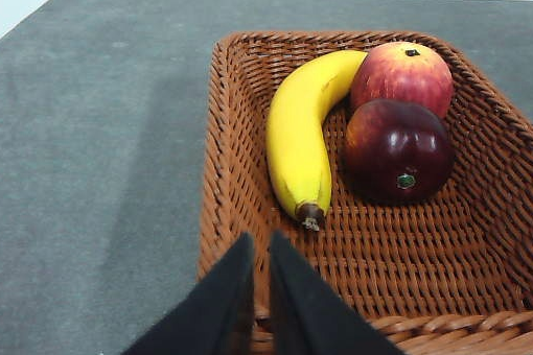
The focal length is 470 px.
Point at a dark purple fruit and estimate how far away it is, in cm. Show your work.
Location: (398, 151)
Edges: (344, 150), (453, 150)
Apparent size = 453 − 344 = 109 px
Physical size ≈ 6.2 cm
Distance from the camera = focal length × physical size / apparent size = 470 × 6.2 / 109 = 26.7 cm
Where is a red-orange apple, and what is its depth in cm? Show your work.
Location: (403, 71)
Edges: (355, 74), (451, 81)
Apparent size = √((451 − 355)² + (81 − 74)²) = 96 px
Physical size ≈ 6.5 cm
Distance from the camera = focal length × physical size / apparent size = 470 × 6.5 / 96 = 31.8 cm
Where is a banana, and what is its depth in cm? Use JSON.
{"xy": [299, 167], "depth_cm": 26.9}
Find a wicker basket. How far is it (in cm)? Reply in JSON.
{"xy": [470, 275], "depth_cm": 25.3}
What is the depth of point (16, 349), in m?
0.218
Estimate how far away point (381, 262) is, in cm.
25.8
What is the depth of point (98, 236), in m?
0.280
